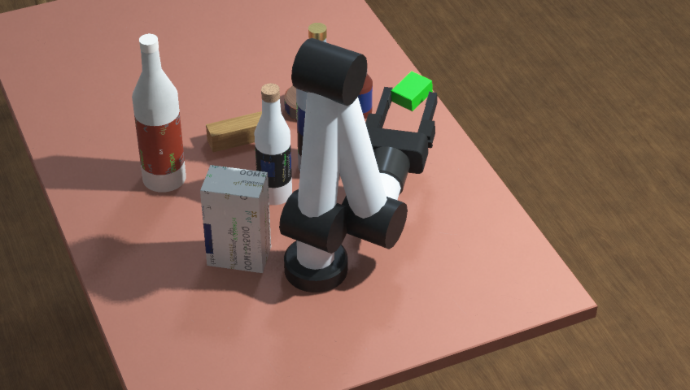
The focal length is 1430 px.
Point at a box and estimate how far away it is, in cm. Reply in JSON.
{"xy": [236, 218], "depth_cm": 226.4}
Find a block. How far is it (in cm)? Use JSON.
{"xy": [232, 132], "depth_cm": 254.5}
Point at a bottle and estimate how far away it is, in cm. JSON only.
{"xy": [158, 123], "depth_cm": 237.7}
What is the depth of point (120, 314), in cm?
227.2
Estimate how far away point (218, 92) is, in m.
2.688
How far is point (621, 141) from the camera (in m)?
3.687
